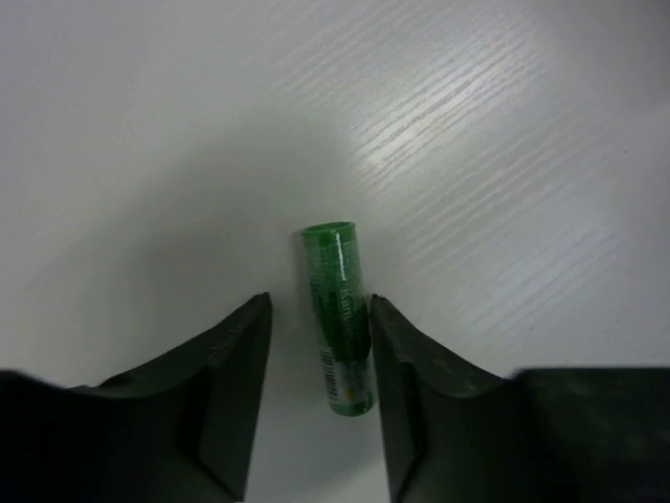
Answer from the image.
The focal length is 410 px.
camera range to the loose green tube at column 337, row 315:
5.3 inches.
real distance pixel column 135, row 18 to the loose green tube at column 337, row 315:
4.5 inches.
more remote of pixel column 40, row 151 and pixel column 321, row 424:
Pixel column 321, row 424.
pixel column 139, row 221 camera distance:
5.6 inches.
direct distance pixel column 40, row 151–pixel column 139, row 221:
1.5 inches.
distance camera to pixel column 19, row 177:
5.4 inches.
